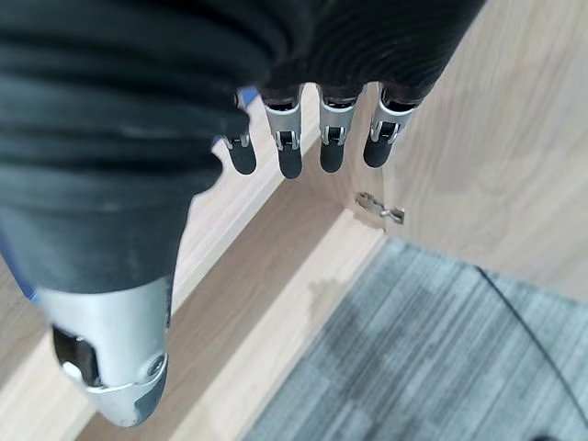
The point at x=307, y=334 lies at roughly 598 millimetres from the camera.
Between the point at x=555, y=378 and the point at x=424, y=187, the one that lies farther from the camera is the point at x=555, y=378.
The photo places the point at x=412, y=52 at a depth of 68 millimetres.
